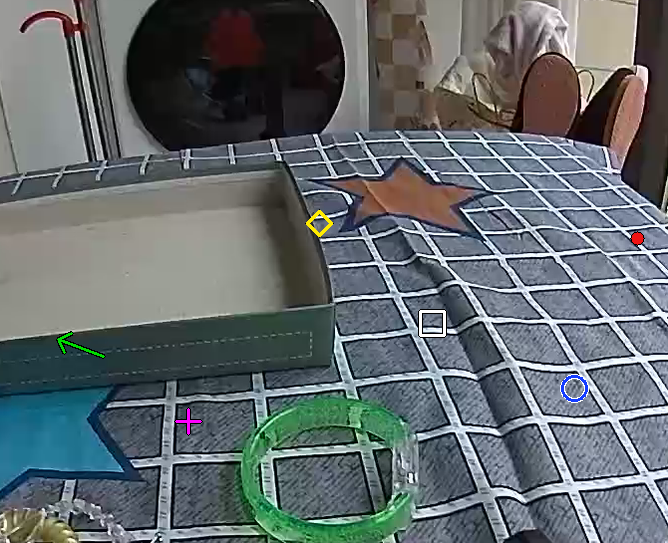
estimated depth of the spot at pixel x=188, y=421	267 mm
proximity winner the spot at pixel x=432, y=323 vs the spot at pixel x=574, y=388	the spot at pixel x=574, y=388
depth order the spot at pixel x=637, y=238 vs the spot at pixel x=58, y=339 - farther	the spot at pixel x=637, y=238
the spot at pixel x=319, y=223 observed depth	451 mm
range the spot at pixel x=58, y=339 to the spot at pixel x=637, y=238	415 mm
